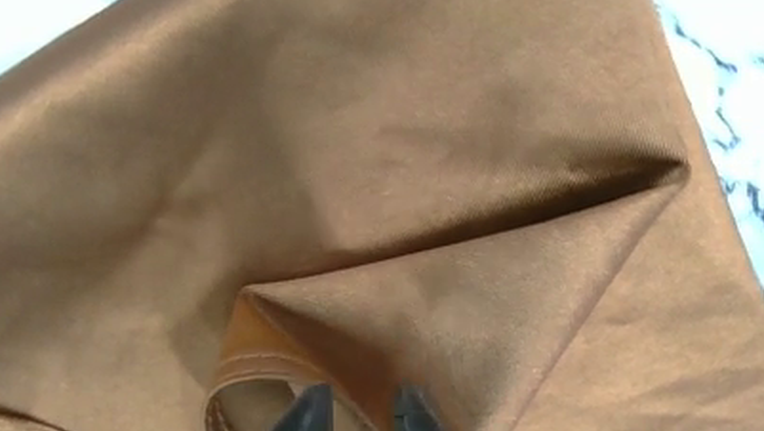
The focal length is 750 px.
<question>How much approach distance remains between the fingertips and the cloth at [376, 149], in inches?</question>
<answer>1.7 in</answer>
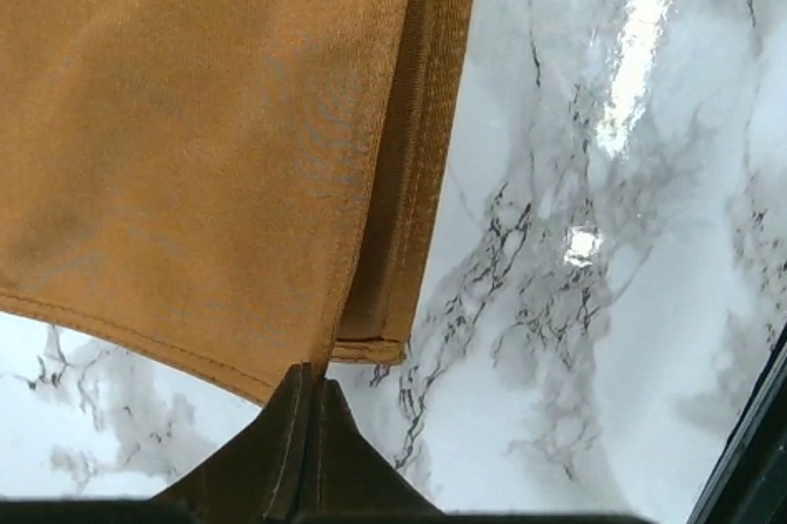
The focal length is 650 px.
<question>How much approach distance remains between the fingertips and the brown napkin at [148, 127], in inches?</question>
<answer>2.4 in</answer>
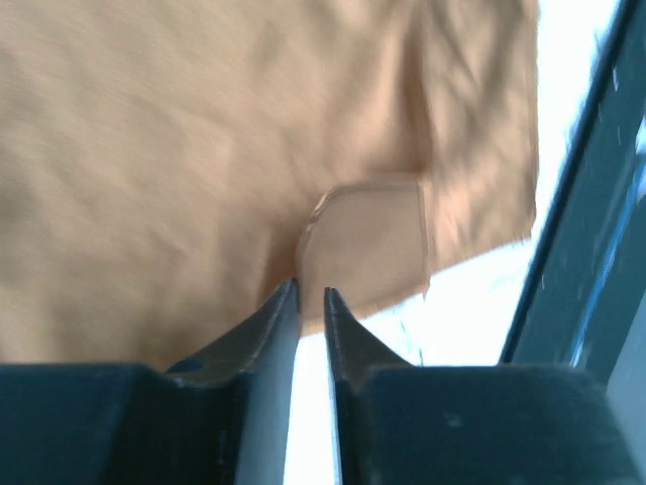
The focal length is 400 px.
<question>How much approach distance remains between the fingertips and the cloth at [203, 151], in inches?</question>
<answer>1.9 in</answer>
